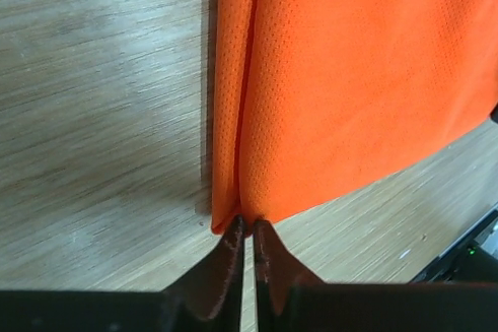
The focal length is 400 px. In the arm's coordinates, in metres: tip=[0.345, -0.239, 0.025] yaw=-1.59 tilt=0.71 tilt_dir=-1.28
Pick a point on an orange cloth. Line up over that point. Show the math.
Orange cloth: at (370, 45)
Going straight down, the gripper lands at: (229, 205)
Error right in the image ≈ 0.046 m
Error up in the image ≈ 0.059 m
Image right, in the arm's axes = (cos(yaw), sin(yaw)) = (cos(-1.59), sin(-1.59)) = (-0.019, -1.000)
Image up, in the arm's axes = (-sin(yaw), cos(yaw)) = (1.000, -0.019)
Move = error right * image right + error up * image up = 0.046 * (-0.019, -1.000) + 0.059 * (1.000, -0.019) = (0.058, -0.047) m
Goal = tip + move = (0.345, -0.239) + (0.058, -0.047) = (0.403, -0.286) m
Length of the move = sqrt(0.058^2 + (-0.047)^2) = 0.075 m
Lined up already (within 0.02 m)? 0.075 >= 0.02, so no
